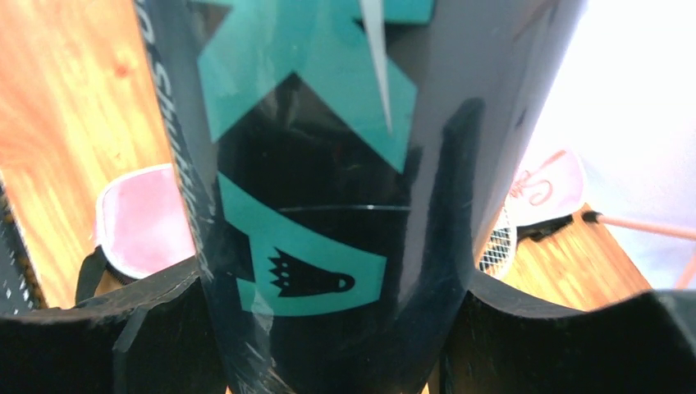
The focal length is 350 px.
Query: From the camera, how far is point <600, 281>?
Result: Depth: 52.3 centimeters.
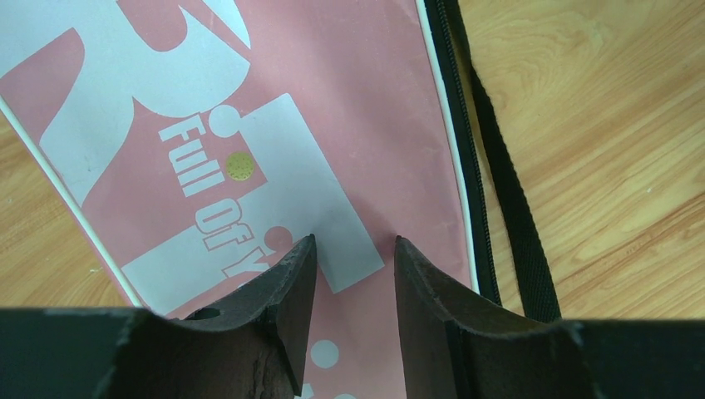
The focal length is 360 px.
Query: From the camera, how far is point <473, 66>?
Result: Depth: 17.3 centimeters.
